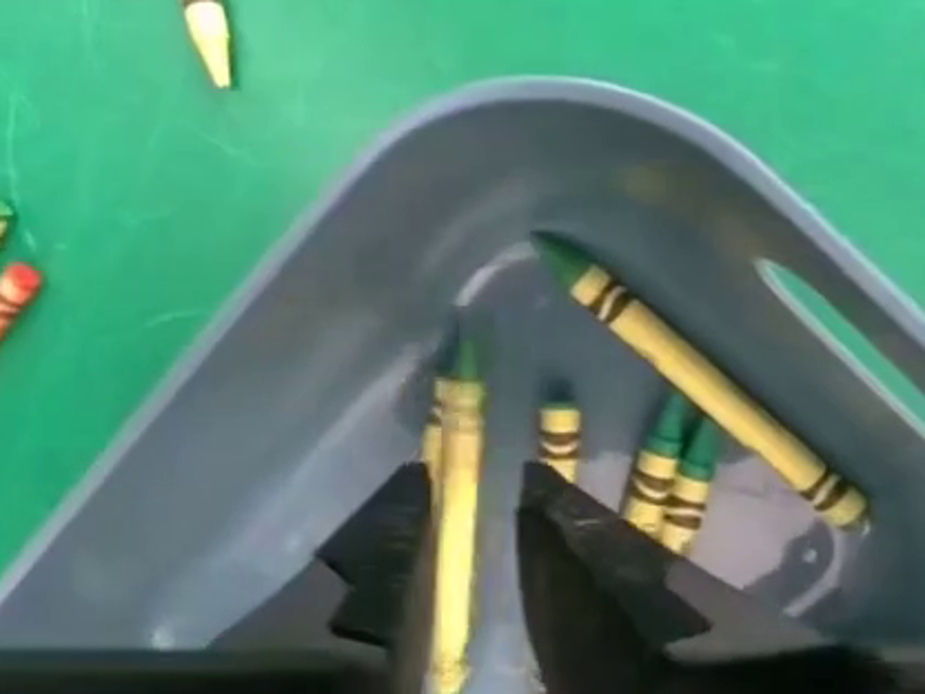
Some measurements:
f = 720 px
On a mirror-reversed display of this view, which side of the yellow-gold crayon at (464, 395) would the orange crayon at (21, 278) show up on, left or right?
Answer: Right
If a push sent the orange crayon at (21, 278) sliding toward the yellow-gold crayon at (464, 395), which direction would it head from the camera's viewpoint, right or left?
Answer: Right
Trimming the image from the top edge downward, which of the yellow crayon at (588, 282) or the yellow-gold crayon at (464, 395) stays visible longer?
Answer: The yellow-gold crayon
